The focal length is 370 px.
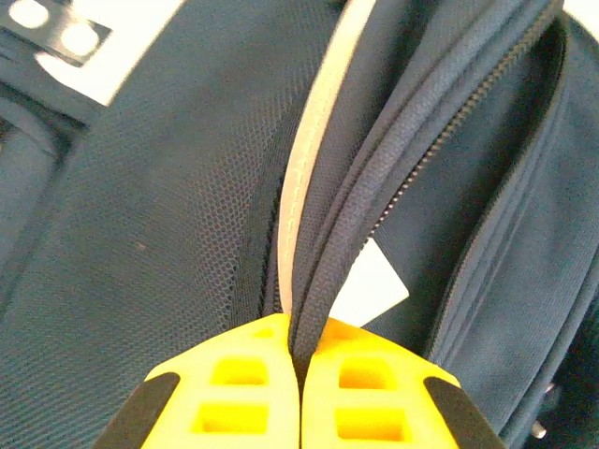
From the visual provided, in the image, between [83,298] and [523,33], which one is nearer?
[523,33]

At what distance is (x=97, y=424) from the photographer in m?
0.118

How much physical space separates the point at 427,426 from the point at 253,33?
0.147 m

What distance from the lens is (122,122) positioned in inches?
5.58

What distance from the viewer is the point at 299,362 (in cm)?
7.3

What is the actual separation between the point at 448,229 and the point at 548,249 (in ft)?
0.122

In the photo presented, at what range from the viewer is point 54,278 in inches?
5.18

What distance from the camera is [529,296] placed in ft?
0.413

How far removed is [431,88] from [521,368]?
109mm

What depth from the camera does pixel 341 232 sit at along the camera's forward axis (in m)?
0.069

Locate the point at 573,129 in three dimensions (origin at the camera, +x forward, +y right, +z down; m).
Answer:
(0.134, 0.102, -0.035)

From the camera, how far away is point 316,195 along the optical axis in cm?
8.0

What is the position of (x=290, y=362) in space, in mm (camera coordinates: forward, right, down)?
(68, -1, 26)

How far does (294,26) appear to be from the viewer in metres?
0.145

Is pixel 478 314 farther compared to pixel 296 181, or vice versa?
pixel 478 314

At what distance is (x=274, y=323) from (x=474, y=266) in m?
0.075
